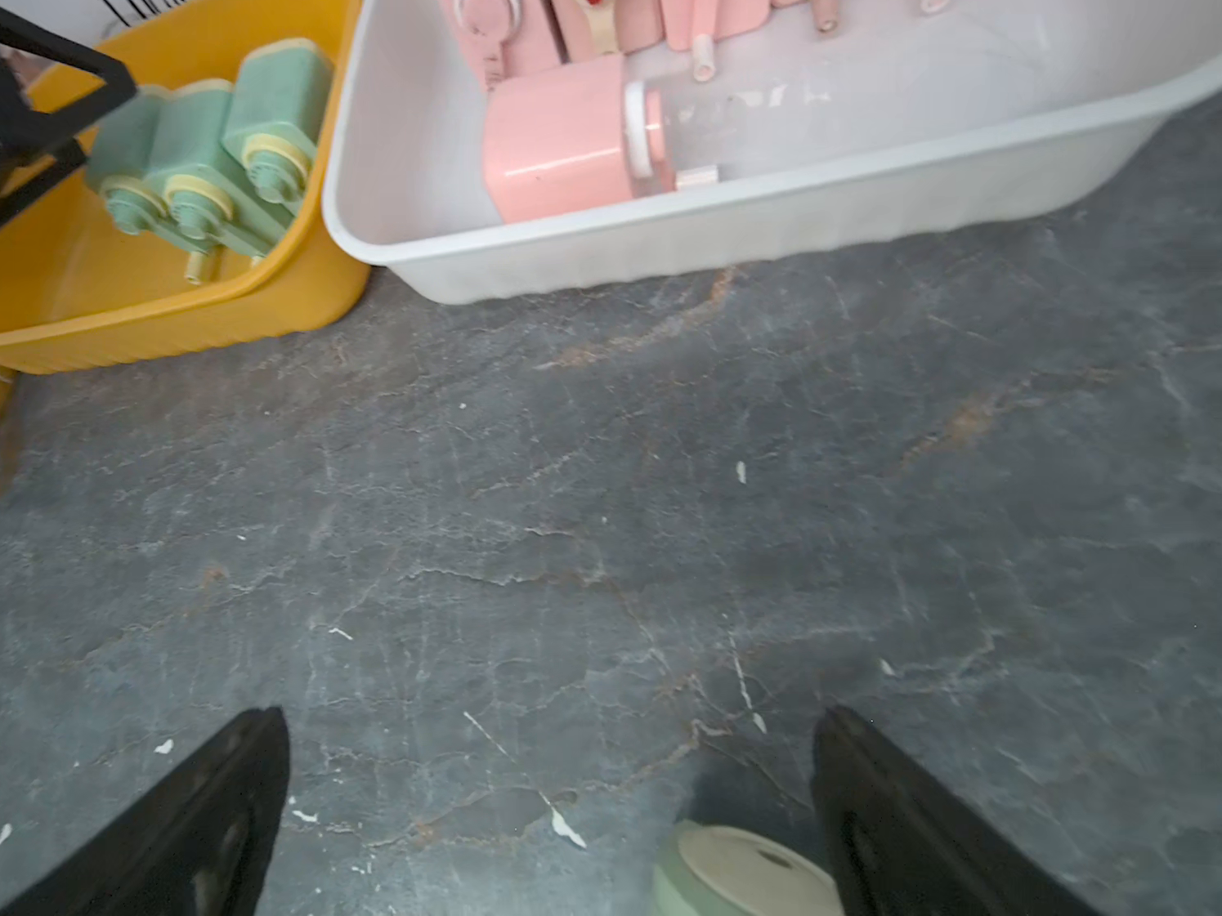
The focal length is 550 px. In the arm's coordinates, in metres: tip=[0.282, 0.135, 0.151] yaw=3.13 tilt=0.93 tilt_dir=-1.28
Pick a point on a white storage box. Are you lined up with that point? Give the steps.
White storage box: pixel (898, 127)
Where the gripper would land if lowered vertically: (678, 706)
Error right in the image ≈ 0.122 m
Error up in the image ≈ 0.231 m
Image right, in the arm's axes = (cos(yaw), sin(yaw)) = (cos(3.13), sin(3.13)) = (-1.000, 0.012)
Image up, in the arm's axes = (-sin(yaw), cos(yaw)) = (-0.012, -1.000)
Move = error right × image right + error up × image up = 0.122 × (-1.000, 0.012) + 0.231 × (-0.012, -1.000) = (-0.125, -0.230) m
Goal = tip + move = (0.282, 0.135) + (-0.125, -0.230) = (0.157, -0.095) m
Length of the move = √((-0.125)² + (-0.230)²) = 0.262 m
Lined up (within 0.02 m)? 0.262 ≥ 0.02, so no
